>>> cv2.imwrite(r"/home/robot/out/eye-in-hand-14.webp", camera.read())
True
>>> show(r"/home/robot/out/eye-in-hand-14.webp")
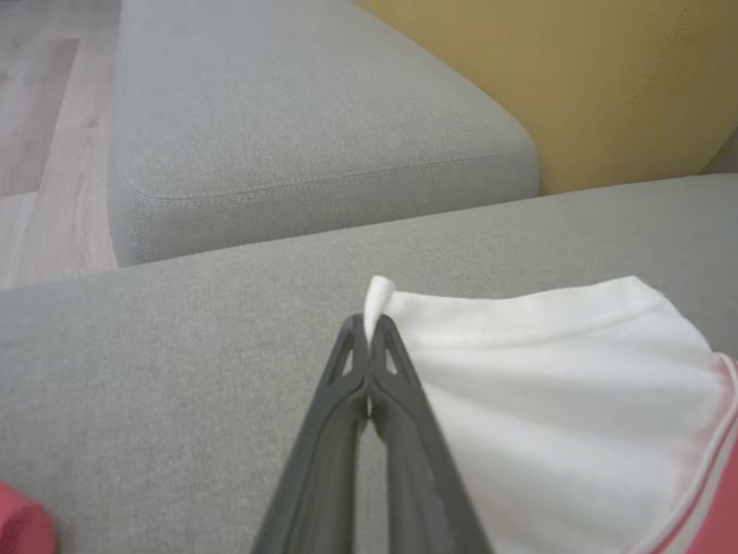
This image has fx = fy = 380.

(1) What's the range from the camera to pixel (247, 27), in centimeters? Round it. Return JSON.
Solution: {"answer_cm": 64}
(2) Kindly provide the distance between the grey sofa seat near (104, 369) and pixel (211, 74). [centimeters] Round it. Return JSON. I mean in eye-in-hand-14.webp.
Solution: {"answer_cm": 45}
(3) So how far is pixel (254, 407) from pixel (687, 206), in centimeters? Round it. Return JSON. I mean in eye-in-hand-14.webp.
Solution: {"answer_cm": 44}
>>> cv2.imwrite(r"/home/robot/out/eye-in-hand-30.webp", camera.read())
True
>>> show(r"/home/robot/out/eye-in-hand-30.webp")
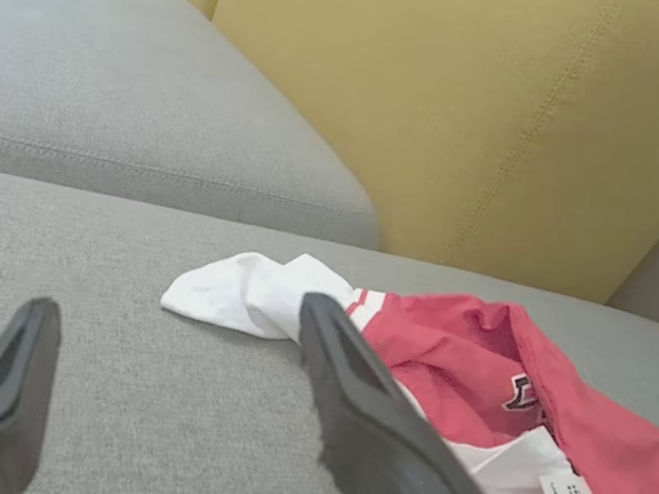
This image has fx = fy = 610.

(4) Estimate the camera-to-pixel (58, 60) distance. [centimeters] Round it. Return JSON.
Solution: {"answer_cm": 65}
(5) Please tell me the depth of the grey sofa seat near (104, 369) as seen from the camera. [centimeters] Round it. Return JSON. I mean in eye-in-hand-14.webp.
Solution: {"answer_cm": 19}
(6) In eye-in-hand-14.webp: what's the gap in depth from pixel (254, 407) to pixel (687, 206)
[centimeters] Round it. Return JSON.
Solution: {"answer_cm": 19}
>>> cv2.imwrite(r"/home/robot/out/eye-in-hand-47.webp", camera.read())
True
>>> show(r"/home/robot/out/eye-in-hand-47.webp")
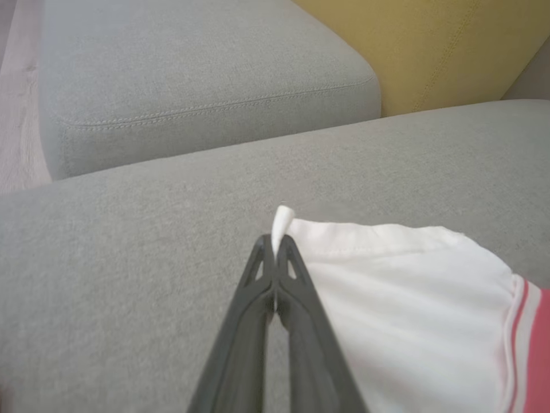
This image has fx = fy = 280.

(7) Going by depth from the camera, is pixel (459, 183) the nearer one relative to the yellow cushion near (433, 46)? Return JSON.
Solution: {"answer": true}
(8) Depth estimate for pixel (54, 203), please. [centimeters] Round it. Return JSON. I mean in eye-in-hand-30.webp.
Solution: {"answer_cm": 39}
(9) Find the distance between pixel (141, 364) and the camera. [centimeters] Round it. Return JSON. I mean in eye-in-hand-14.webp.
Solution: {"answer_cm": 20}
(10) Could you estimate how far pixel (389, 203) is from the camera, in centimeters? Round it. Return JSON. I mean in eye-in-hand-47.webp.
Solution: {"answer_cm": 24}
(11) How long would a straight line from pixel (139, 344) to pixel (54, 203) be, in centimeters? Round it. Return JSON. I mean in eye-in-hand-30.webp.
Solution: {"answer_cm": 16}
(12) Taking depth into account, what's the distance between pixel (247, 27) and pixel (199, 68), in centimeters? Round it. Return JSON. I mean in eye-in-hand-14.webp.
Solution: {"answer_cm": 19}
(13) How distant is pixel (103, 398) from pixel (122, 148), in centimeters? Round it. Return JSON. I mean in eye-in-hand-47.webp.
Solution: {"answer_cm": 30}
